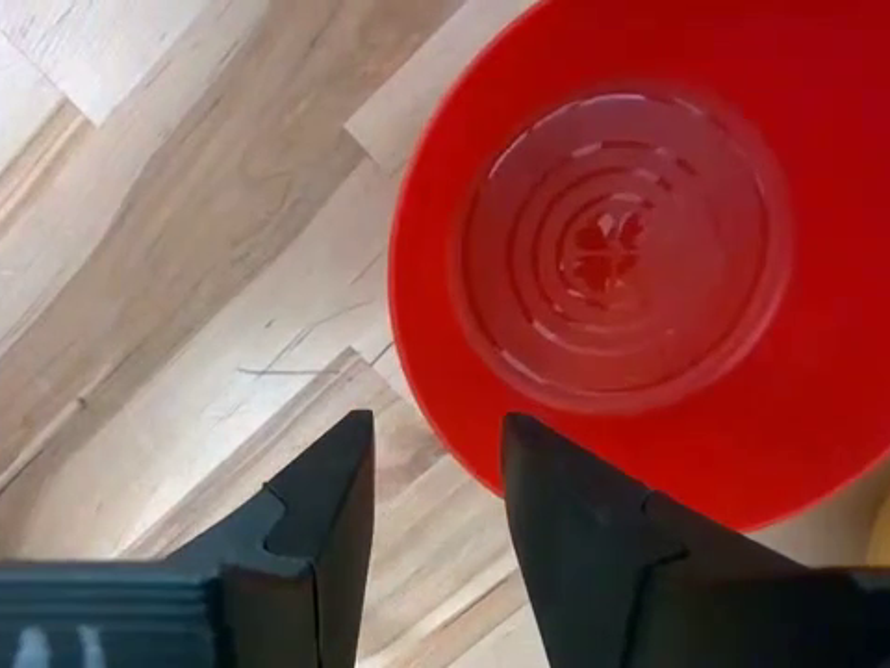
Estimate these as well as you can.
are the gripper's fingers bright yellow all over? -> No, they're dark, nearly black.
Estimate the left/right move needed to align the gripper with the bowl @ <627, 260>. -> 58 mm right
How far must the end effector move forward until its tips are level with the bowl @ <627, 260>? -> Around 77 mm
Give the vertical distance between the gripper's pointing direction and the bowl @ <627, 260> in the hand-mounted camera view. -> 17 mm up
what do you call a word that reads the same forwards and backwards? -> A word that reads the same both ways is called a palindrome.
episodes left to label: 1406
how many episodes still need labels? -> There are 1406 episodes left to label.
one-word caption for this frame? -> Bowl
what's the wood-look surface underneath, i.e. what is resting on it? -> A round red bowl is resting on the wood-look surface.
